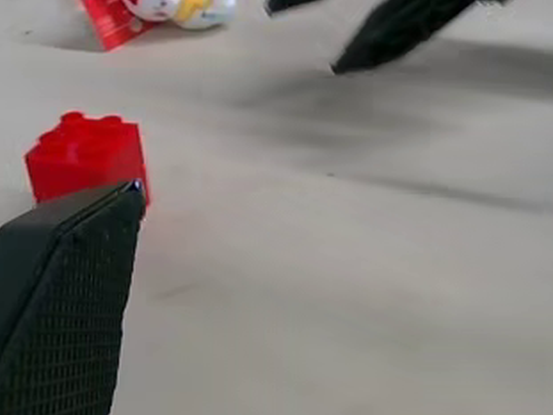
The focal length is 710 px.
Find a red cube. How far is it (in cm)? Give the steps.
Position in the image: (86, 154)
Endpoints: (25, 157), (143, 158)
Span in pixels = √((143 - 25)² + (158 - 157)²) = 118 px
Actual span ≈ 4.1 cm
Depth = focal length × actual span / span in pixels = 710 × 4.1 / 118 = 24.7 cm
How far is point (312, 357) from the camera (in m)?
0.222
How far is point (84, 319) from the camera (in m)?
0.077
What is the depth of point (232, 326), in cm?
23.3
